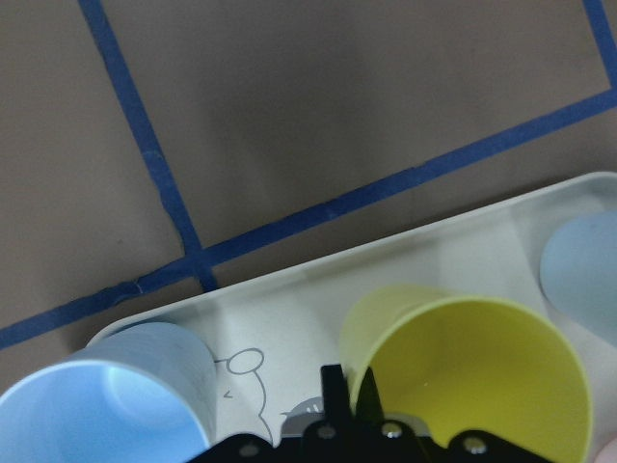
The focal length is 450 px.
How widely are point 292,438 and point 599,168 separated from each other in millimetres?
220

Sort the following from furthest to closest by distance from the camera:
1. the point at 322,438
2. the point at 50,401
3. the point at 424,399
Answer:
1. the point at 424,399
2. the point at 50,401
3. the point at 322,438

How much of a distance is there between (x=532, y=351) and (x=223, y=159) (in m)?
0.160

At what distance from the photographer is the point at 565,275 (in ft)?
0.686

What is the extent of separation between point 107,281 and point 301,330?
9.9 centimetres

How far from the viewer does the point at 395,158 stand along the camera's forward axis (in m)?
0.229

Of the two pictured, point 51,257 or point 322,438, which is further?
point 51,257

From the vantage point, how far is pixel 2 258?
0.215 m

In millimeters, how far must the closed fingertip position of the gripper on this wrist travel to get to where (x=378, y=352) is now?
61

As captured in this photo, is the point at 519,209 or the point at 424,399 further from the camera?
the point at 519,209

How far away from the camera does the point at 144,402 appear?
22.0cm

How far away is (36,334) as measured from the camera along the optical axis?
0.721 ft

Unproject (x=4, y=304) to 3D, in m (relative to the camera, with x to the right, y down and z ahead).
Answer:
(-0.150, 0.035, 0.217)

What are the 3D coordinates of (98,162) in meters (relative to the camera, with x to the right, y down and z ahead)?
(-0.103, -0.034, 0.217)

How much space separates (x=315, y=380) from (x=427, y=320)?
6.5cm

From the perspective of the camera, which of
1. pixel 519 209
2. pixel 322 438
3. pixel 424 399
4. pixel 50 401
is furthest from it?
pixel 519 209

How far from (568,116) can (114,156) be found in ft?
0.767

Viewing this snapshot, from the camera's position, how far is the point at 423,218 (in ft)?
0.764

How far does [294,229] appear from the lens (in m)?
0.227

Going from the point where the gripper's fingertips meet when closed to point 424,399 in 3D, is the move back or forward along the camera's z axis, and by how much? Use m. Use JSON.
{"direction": "forward", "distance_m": 0.051}

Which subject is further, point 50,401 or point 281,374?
point 281,374

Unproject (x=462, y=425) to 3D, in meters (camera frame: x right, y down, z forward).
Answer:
(0.065, 0.082, 0.191)

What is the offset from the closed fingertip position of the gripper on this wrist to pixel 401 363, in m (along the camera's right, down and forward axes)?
(0.032, 0.006, 0.058)

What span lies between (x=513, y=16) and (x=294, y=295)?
7.18 inches

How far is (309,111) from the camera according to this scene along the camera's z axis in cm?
22.4

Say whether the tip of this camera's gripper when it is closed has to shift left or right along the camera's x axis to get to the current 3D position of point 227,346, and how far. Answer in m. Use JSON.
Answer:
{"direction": "left", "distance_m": 0.055}

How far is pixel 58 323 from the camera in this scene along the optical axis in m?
0.220
